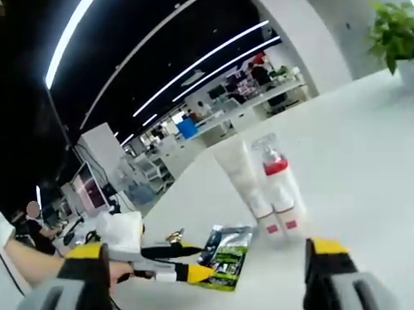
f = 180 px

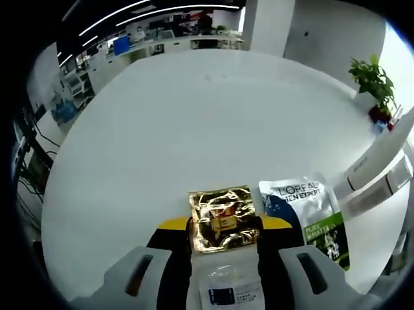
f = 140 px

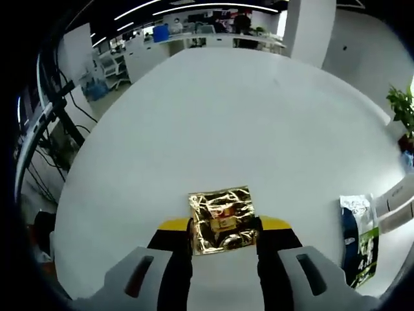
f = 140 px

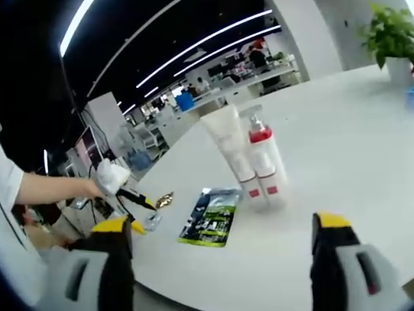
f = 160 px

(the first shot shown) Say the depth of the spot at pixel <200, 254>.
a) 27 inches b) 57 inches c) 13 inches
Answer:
c)
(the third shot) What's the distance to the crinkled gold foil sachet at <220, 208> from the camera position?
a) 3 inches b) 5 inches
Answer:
b)
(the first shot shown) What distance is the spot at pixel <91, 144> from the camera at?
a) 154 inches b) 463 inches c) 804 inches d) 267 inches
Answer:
a)
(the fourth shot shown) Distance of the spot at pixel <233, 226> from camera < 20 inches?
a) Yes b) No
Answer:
a)
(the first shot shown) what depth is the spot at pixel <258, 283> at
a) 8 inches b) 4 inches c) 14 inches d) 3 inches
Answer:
a)
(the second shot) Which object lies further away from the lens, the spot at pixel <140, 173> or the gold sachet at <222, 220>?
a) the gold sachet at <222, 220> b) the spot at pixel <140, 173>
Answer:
b)
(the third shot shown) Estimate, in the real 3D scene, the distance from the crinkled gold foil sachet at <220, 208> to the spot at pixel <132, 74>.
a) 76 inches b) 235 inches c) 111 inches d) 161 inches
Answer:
c)
